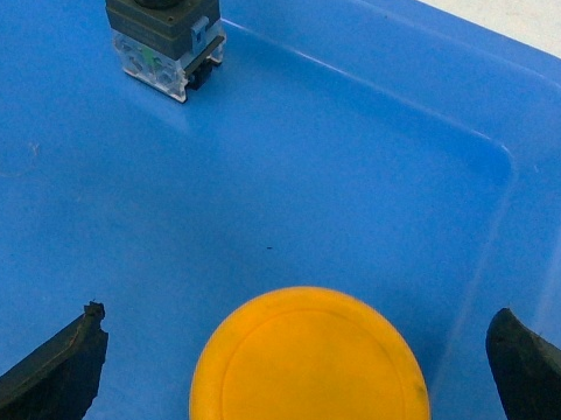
What's the fingertip-to-target distance if the target is the yellow button (cm)? Digits only.
2.7
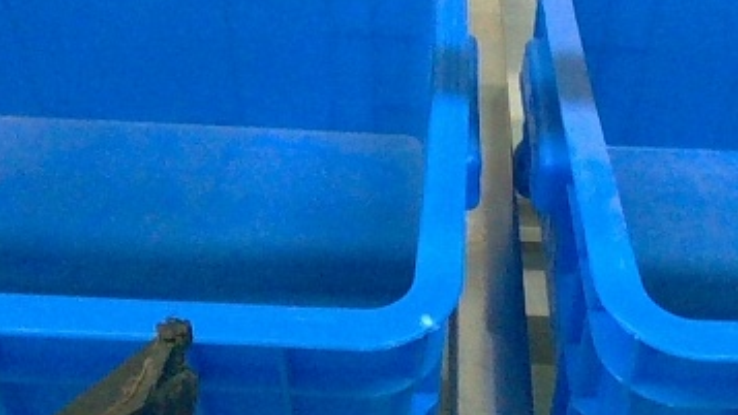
What's the fingertip-to-target distance if the target is the metal strip at (486, 347) (cm)? Digits only.
32.1
